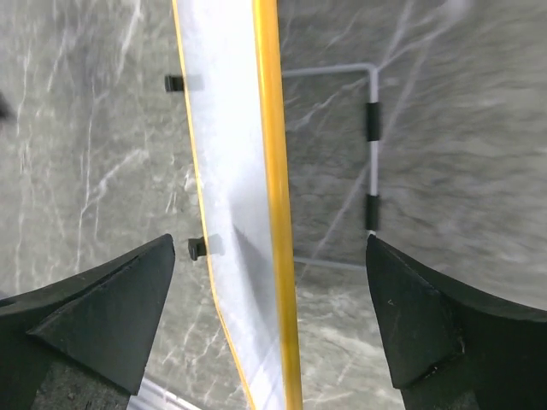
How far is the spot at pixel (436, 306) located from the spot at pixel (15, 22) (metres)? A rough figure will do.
0.52
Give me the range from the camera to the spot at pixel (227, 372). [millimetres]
381
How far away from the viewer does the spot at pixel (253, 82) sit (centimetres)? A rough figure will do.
10
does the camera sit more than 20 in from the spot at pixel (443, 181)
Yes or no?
no
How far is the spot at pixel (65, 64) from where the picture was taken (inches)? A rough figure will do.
14
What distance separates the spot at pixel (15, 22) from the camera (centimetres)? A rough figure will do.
39
